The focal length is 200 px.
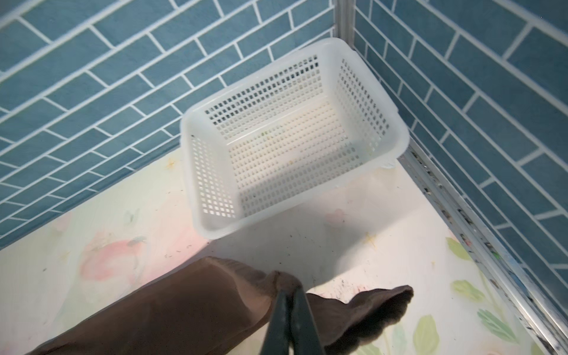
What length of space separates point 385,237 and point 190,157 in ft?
1.213

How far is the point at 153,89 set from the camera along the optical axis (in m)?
0.417

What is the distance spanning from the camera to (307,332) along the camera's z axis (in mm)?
68

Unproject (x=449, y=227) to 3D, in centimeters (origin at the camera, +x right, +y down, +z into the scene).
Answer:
(26.5, 6.5, 32.9)

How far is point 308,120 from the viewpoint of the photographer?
1.500 feet

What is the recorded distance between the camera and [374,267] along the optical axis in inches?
13.06

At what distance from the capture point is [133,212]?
488mm

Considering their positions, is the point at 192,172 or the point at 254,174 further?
the point at 254,174

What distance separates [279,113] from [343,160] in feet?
0.593

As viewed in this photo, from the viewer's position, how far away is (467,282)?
29.8cm

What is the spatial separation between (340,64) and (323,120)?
107mm

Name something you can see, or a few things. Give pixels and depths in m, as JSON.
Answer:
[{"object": "basket", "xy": [396, 135], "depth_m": 0.291}]

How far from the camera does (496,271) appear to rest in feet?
1.013

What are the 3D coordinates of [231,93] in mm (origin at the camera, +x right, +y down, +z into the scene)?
(-115, -173, 403)

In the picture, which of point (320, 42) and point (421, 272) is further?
point (320, 42)

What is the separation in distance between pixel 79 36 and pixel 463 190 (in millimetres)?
686

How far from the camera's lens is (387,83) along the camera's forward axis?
0.431 metres

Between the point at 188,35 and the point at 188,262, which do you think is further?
the point at 188,262
